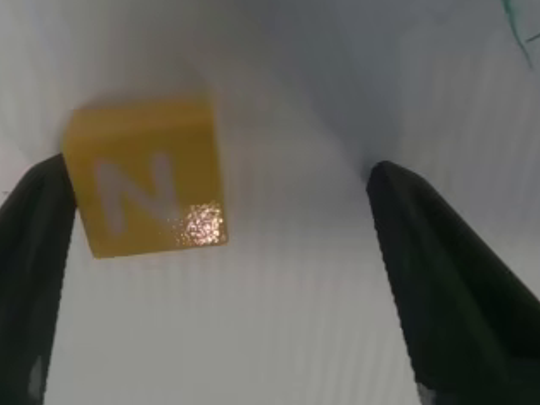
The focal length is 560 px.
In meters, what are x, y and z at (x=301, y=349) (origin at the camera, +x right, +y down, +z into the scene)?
(0.008, 0.040, 0.155)

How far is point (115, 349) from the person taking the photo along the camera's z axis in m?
0.148

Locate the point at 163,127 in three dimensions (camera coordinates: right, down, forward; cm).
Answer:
(-2.0, -1.4, 10.4)

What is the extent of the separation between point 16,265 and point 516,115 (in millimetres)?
105

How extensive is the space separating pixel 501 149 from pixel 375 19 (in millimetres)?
42

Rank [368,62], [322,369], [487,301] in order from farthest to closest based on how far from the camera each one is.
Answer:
[322,369] > [368,62] > [487,301]

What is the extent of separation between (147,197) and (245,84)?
31 millimetres

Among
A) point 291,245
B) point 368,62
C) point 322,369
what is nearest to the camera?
point 368,62

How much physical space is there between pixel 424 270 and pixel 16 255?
6.9cm

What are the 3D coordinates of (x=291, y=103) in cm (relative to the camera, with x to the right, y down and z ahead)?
(0.4, -2.1, 11.9)

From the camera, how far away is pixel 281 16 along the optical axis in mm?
109

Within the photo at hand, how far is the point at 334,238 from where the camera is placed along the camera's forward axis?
137mm

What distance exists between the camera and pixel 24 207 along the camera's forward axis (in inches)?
3.82

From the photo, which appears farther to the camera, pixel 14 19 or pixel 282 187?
pixel 282 187

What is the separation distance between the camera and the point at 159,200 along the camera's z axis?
0.363 feet

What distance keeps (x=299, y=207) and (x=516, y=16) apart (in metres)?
0.057

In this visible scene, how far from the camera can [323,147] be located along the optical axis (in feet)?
0.410

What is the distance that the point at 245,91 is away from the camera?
0.381 feet

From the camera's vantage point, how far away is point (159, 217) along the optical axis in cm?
11.2

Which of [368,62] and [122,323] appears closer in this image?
[368,62]

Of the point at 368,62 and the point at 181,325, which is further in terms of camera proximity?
the point at 181,325

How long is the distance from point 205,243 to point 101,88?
3.9 centimetres

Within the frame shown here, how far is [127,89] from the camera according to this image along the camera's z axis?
11.2cm
